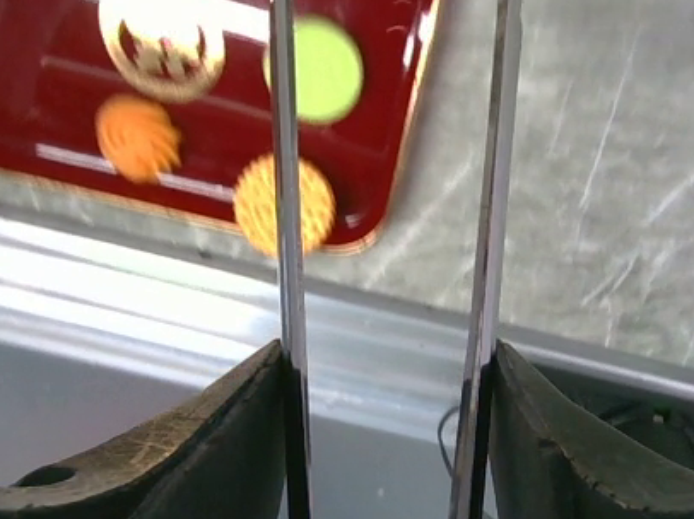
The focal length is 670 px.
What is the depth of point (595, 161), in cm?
32.4
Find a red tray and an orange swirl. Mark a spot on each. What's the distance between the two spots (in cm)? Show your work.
Red tray: pixel (7, 72), depth ≈ 32.0 cm
Orange swirl: pixel (135, 132), depth ≈ 31.9 cm
Gap across the image ≈ 7.0 cm
Depth gap = 32.0 − 31.9 = 0.1 cm
Straight-line distance = √(gap across the image² + depth gap²) = √(7.0² + 0.1²) = 7.0 cm
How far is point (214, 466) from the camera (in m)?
0.091
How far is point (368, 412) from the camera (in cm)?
41.9
